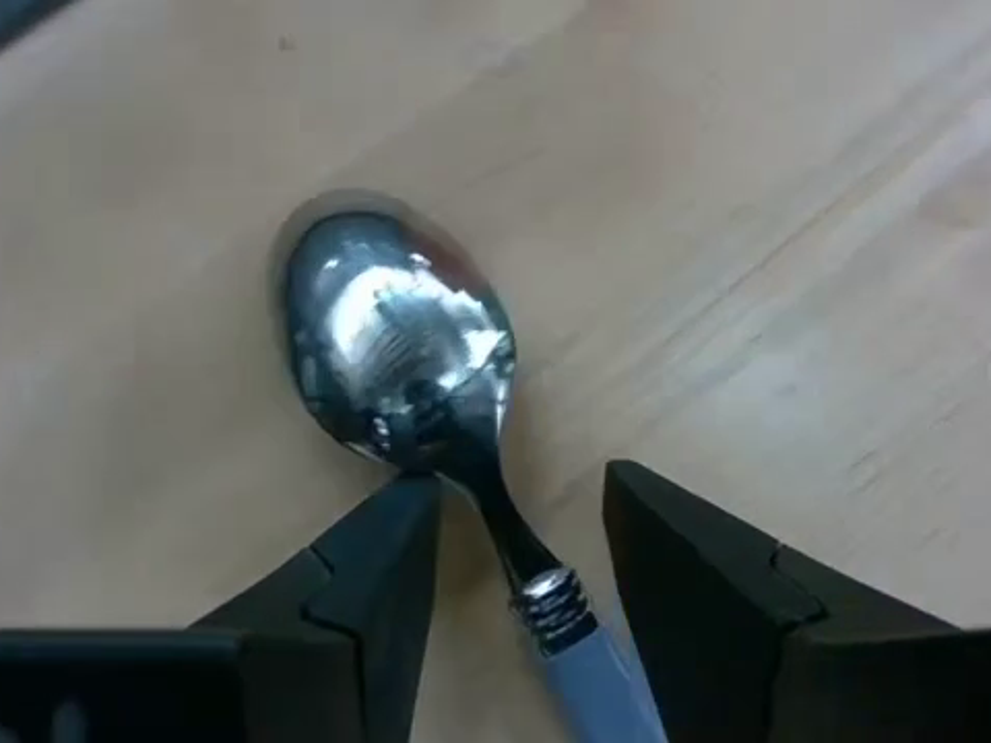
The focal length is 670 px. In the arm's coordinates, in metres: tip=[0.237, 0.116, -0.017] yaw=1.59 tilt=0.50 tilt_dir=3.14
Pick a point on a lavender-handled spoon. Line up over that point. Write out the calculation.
Lavender-handled spoon: pixel (426, 393)
Where the gripper would land: (530, 494)
Gap right in the image ≈ -0.016 m
Gap up in the image ≈ 0.015 m
Image right, in the arm's axes = (cos(yaw), sin(yaw)) = (cos(1.59), sin(1.59)) = (-0.019, 1.000)
Image up, in the arm's axes = (-sin(yaw), cos(yaw)) = (-1.000, -0.019)
Move = gap right × image right + gap up × image up = -0.016 × (-0.019, 1.000) + 0.015 × (-1.000, -0.019) = (-0.015, -0.016) m
Target = tip + move = (0.237, 0.116) + (-0.015, -0.016) = (0.222, 0.100) m
Distance to move = √((-0.015)² + (-0.016)²) = 0.022 m
Lined up already (within 0.02 m)? 0.022 ≥ 0.02, so no
